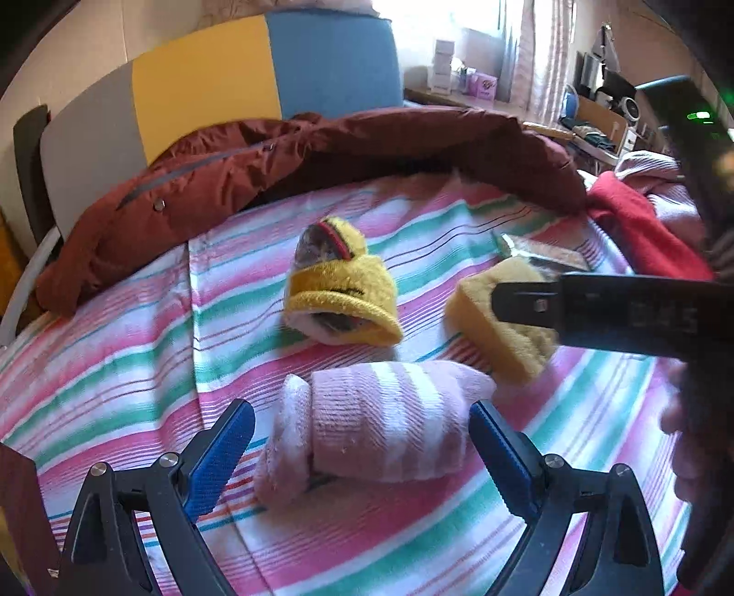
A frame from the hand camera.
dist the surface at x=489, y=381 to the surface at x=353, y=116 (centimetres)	27
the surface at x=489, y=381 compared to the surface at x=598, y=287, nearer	surface at x=598, y=287
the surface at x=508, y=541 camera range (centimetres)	9
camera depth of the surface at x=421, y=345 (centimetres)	16
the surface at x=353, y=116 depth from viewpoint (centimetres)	23
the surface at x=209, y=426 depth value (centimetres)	12
